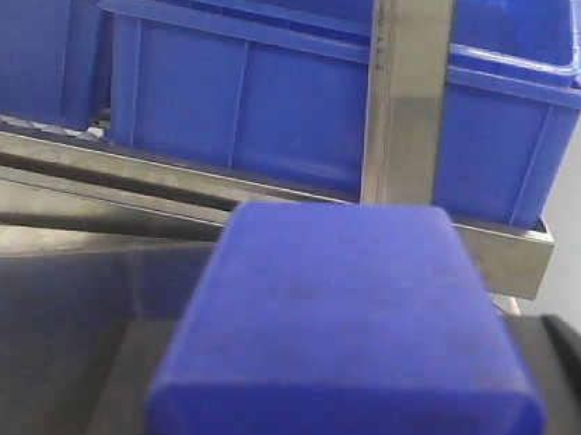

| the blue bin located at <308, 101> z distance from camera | 660 mm. |
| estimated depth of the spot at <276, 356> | 79 mm. |
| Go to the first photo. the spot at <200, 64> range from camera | 658 mm. |
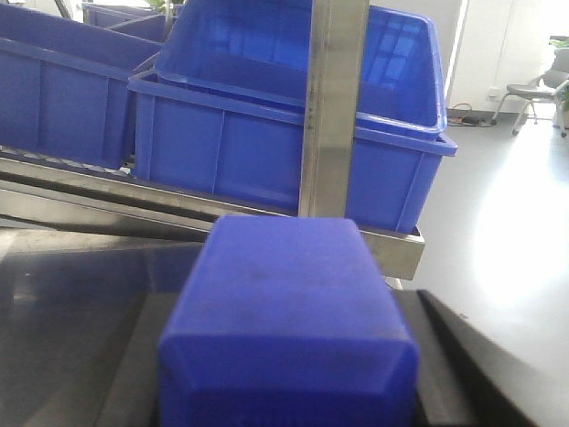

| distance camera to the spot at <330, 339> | 73 mm. |
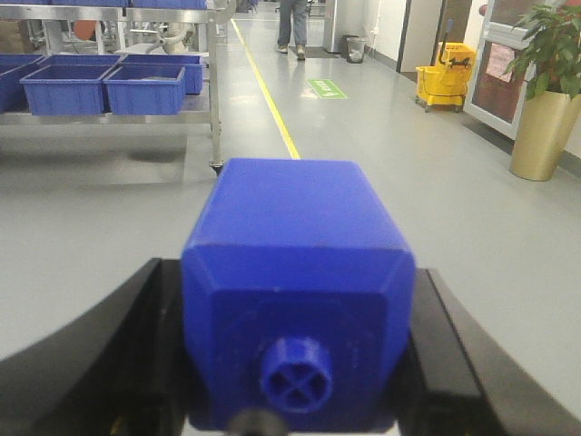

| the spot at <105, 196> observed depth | 2228 mm. |
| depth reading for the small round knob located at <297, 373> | 80 mm. |
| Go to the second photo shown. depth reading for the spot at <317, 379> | 71 mm. |
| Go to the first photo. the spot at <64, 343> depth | 510 mm. |
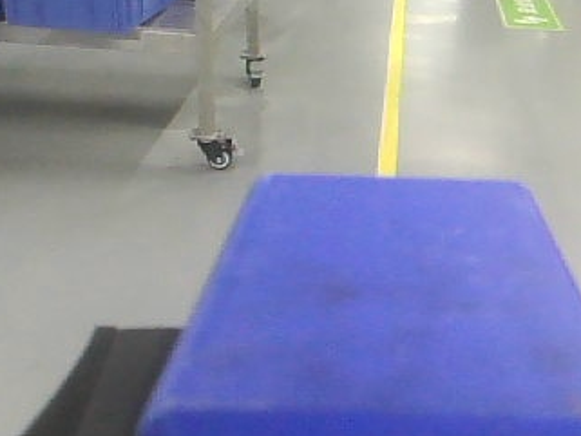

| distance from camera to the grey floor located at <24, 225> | 2192 mm. |
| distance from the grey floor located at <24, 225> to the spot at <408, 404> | 2202 mm. |
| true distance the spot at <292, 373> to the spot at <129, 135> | 2646 mm. |
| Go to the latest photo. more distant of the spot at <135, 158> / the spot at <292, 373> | The spot at <135, 158>. |
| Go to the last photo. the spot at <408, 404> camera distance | 80 mm. |
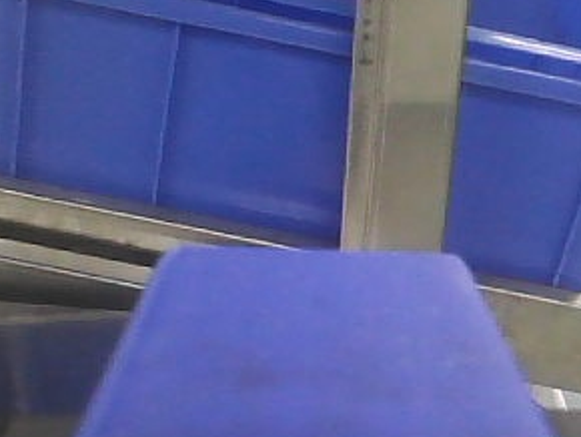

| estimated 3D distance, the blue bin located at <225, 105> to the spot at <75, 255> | 142 mm. |
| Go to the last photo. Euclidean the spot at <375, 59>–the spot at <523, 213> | 171 mm. |
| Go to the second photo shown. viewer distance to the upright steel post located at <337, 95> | 547 mm. |
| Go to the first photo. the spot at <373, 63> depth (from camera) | 569 mm. |
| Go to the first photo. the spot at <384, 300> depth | 89 mm. |
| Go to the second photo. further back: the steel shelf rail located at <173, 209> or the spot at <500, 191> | The spot at <500, 191>. |
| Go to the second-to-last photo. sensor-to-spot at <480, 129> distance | 2758 mm. |
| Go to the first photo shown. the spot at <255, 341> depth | 81 mm. |
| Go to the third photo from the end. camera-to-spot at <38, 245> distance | 1847 mm. |
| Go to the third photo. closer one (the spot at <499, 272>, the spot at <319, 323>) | The spot at <319, 323>. |
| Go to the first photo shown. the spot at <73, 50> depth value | 726 mm. |
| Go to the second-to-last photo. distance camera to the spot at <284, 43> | 3484 mm. |
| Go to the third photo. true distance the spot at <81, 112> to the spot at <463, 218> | 1940 mm. |
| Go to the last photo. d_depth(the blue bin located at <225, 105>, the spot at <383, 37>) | 100 mm. |
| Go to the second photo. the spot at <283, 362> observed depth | 72 mm. |
